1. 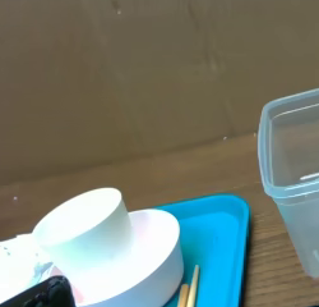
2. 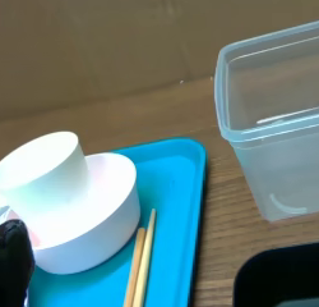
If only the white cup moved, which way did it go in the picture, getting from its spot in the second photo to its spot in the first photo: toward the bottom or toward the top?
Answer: Toward the bottom.
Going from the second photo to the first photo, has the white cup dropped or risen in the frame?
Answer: Dropped.
